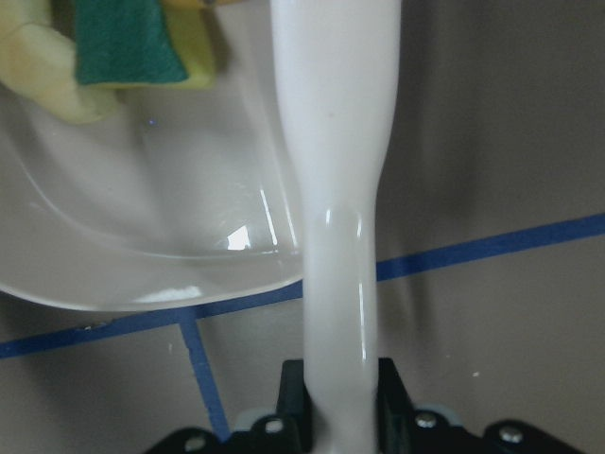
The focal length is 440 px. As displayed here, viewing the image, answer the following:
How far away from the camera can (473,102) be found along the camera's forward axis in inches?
7.84

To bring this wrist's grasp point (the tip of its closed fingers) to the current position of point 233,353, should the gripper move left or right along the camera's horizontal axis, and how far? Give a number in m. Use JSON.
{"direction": "left", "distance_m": 0.051}

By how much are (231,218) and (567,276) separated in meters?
0.166

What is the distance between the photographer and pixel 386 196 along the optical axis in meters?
0.212

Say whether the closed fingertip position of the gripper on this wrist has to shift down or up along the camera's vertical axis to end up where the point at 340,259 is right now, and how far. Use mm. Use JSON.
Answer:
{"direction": "up", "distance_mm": 48}

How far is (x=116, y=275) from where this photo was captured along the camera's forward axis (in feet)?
0.684

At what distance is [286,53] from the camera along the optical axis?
13.9 cm

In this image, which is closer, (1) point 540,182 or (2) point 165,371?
(1) point 540,182

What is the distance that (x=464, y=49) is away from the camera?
19.5cm

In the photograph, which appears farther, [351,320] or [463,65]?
[463,65]

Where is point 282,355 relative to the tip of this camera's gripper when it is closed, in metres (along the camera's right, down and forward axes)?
(-0.024, 0.010, 0.075)

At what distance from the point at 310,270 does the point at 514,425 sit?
70 millimetres

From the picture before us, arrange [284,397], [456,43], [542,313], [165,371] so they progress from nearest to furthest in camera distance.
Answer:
1. [284,397]
2. [456,43]
3. [542,313]
4. [165,371]

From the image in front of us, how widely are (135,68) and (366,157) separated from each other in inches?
4.35

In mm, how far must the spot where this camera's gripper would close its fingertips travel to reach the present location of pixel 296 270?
64

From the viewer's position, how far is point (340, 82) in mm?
136

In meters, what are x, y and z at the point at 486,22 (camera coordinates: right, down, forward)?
(0.080, -0.090, 0.191)

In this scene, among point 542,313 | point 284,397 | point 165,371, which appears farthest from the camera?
point 165,371

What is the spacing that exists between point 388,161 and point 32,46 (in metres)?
0.164

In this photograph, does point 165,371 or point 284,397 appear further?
point 165,371

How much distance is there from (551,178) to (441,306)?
7.9 cm

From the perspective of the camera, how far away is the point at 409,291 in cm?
22.1

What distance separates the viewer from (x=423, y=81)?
20.0cm

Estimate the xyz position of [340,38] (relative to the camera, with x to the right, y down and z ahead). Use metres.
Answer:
(0.011, -0.058, 0.134)

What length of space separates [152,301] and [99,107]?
9.4cm

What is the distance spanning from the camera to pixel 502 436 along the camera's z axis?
104mm

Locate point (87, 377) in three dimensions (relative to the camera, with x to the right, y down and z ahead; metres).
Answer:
(-0.125, 0.086, 0.252)
